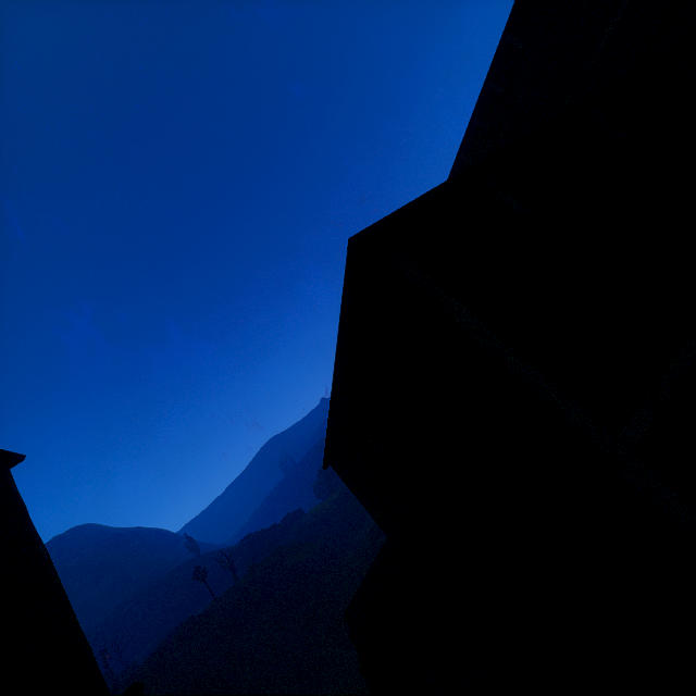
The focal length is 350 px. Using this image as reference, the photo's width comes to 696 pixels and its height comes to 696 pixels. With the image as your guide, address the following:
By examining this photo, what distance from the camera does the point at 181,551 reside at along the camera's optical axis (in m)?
66.9

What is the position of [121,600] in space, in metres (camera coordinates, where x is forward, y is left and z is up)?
(50.78, 33.09, -36.90)

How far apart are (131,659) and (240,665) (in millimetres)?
27882

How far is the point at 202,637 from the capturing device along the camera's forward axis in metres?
22.9

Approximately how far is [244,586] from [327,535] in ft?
43.9

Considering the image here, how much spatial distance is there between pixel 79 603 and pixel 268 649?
1958 inches

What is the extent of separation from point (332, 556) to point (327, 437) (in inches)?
1138

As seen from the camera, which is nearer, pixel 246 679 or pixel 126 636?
pixel 246 679

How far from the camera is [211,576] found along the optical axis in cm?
4828

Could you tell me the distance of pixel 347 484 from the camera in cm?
1121

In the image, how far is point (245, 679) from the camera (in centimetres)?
1916

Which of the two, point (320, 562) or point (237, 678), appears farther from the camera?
point (320, 562)

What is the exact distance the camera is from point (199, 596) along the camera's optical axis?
45.2 meters

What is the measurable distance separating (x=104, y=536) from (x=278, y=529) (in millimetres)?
45397

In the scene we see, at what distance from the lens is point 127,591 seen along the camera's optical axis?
2040 inches

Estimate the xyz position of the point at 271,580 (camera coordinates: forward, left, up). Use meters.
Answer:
(28.06, 6.18, -18.72)

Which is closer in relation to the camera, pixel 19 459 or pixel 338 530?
pixel 19 459

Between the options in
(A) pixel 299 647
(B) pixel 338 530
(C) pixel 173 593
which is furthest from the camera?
(C) pixel 173 593

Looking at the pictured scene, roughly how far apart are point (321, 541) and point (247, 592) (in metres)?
12.2

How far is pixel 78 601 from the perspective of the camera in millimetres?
51375

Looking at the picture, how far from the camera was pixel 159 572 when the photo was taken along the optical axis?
2195 inches

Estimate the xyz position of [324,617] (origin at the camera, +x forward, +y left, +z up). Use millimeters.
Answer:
(22516, 1513, -17414)

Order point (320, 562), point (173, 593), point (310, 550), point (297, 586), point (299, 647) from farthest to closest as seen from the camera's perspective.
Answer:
point (173, 593)
point (310, 550)
point (320, 562)
point (297, 586)
point (299, 647)
